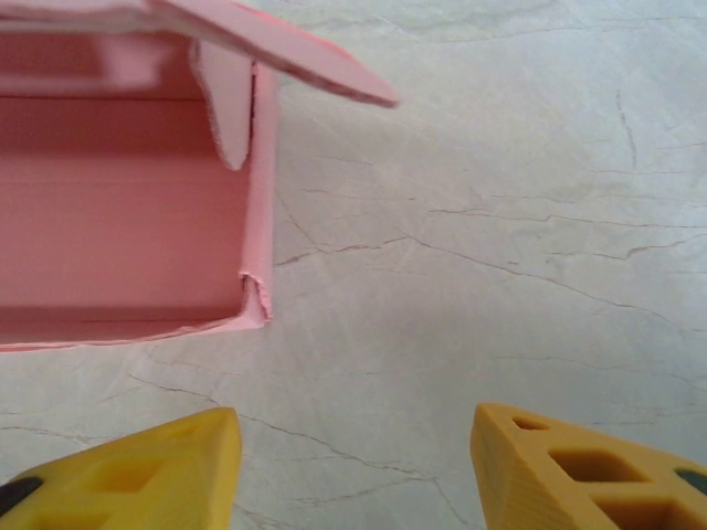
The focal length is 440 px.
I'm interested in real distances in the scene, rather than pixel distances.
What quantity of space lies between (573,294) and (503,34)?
5.53 inches

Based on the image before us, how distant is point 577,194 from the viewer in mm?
186

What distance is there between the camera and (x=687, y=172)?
0.641ft

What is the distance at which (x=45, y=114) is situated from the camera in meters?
0.18

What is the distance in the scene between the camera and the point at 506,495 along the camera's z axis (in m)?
0.07

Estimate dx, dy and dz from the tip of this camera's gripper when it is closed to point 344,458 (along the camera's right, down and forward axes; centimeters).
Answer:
(-0.3, 2.7, 4.6)

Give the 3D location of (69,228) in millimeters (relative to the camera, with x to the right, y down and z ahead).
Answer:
(-105, -15, 162)

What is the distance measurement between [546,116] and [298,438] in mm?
178

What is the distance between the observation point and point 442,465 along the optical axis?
5.53 inches

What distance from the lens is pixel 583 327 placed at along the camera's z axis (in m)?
0.16

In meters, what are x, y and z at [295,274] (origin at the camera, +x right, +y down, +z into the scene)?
(-0.020, 0.003, 0.162)

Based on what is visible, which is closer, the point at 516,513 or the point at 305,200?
the point at 516,513

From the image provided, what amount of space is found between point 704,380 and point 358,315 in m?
0.13

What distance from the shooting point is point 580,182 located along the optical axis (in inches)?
7.42

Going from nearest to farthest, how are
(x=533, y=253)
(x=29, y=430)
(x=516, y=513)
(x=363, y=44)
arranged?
(x=516, y=513) → (x=29, y=430) → (x=533, y=253) → (x=363, y=44)

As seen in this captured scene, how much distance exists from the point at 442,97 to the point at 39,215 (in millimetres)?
176

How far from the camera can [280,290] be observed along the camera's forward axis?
0.522ft

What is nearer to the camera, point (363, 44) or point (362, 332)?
point (362, 332)

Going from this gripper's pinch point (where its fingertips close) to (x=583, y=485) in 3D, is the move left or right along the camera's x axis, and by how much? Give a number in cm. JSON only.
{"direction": "right", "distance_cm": 3.1}

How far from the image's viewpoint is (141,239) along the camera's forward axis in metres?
0.16

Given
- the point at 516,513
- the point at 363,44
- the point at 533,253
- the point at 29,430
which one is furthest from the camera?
the point at 363,44

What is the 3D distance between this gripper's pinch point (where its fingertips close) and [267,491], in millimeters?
60

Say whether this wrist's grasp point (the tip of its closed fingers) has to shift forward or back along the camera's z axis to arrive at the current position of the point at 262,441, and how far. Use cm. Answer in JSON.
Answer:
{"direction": "forward", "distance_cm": 4.7}

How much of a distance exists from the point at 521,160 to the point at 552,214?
0.093 feet

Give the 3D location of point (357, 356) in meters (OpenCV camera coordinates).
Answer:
(0.003, 0.031, 0.152)

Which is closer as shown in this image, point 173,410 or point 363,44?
point 173,410

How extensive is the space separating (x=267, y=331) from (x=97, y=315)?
2.34 inches
